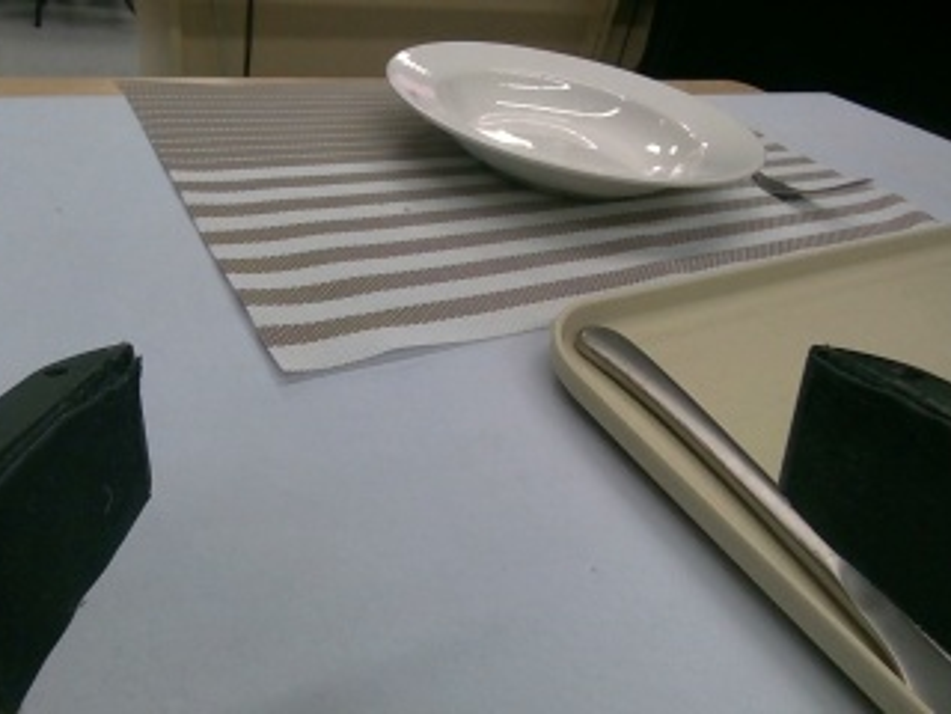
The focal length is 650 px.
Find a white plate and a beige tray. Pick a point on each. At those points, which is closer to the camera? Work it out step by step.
White plate: pixel (592, 132), depth ≈ 41.2 cm
Beige tray: pixel (907, 296), depth ≈ 31.0 cm
Compare the depths: 31.0 < 41.2
Closer to the camera: beige tray
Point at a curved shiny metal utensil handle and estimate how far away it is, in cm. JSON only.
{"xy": [913, 655], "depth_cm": 14.7}
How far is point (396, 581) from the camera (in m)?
0.155
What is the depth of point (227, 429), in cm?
18.4
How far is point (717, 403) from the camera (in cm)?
22.3
